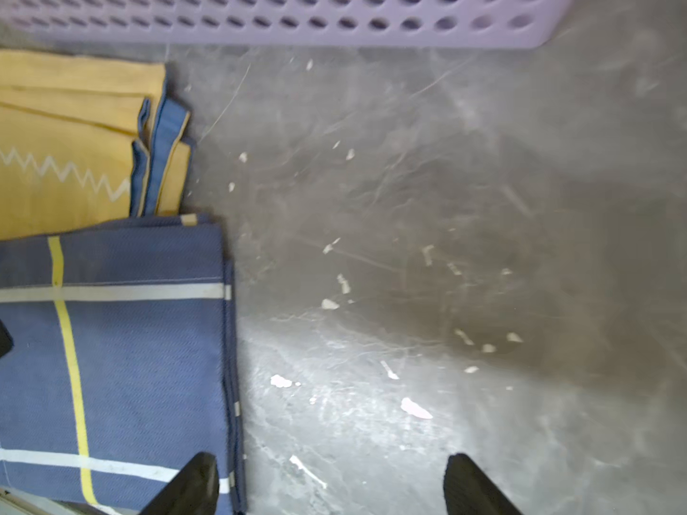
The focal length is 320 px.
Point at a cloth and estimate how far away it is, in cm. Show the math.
Position in the image: (111, 395)
Edges: (90, 228), (106, 506)
Apparent size = sqrt((106 - 90)^2 + (506 - 228)^2) = 278 px
True size ≈ 17.3 cm
Distance from the camera = focal length * true size / apparent size = 320 * 17.3 / 278 = 19.9 cm
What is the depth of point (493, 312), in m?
0.164
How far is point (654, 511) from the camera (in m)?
0.152
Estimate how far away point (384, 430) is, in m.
0.181
